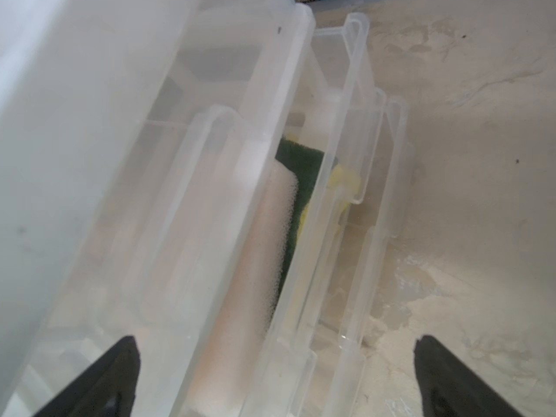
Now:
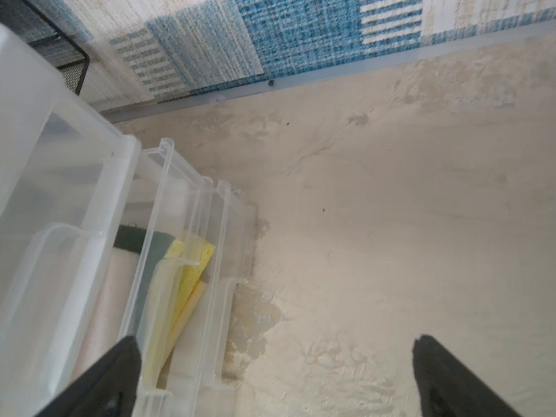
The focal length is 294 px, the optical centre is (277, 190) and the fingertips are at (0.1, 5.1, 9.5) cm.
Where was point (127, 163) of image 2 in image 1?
[299, 43]
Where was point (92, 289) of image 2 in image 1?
[251, 206]
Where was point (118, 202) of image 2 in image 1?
[287, 96]
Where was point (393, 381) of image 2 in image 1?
out of view
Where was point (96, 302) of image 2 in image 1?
[252, 223]
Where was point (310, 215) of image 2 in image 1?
[492, 165]
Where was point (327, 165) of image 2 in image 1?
[528, 99]
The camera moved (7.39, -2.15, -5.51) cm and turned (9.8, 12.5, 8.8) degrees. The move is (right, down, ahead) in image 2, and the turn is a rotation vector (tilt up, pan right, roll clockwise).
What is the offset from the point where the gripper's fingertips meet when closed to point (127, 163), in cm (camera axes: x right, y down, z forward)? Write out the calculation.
Same point in image 1: (299, 43)
Lens distortion: small
Without the rotation = (299, 43) rotated by (-9.8, -12.5, -8.8) degrees = (217, 103)
Shift in x = 217 − 127 = 90 px
Pixels from centre = 217 − 277 = -60 px
Depth = (focal length × move right − pixels from centre × move ahead) / shift = (294 × 7.39 − (-60) × (-5.51)) / 90 = (2172.66 − 330.6) / 90 = 1842.06 / 90 = 20.5 cm
Right of the camera ≈ -10.5 cm
Down from the camera ≈ -1.7 cm
Offset = (right, down, depth) − fingertips = (-10.5, -1.7, 20.5) − (0.1, 5.1, 9.5) = (-10.6, -6.8, 11.0) cm
Is that point where the fingertips would close? no
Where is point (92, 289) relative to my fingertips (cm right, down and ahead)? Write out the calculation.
Same point in image 1: (251, 206)
Lens distortion: small
Without the rotation = (251, 206) rotated by (-9.8, -12.5, -8.8) degrees = (190, 269)
Shift in x = 190 − 92 = 98 px
Pixels from centre = 190 − 277 = -87 px
Depth = (focal length × move right − pixels from centre × move ahead) / shift = (294 × 7.39 − (-87) × (-5.51)) / 98 = (2172.66 − 479.37) / 98 = 1693.29 / 98 = 17.3 cm
Right of the camera ≈ -10.9 cm
Down from the camera ≈ 5.4 cm
Offset = (right, down, depth) − fingertips = (-10.9, 5.4, 17.3) − (0.1, 5.1, 9.5) = (-11.0, 0.3, 7.8) cm
Is that point where the fingertips would close? no
